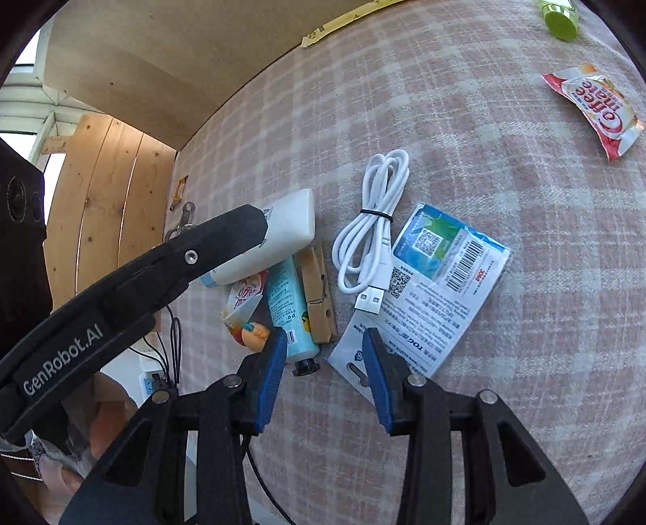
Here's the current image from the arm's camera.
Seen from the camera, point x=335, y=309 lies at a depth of 15.0 cm.
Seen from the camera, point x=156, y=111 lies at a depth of 28.1 cm.
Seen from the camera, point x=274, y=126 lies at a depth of 19.2 cm.
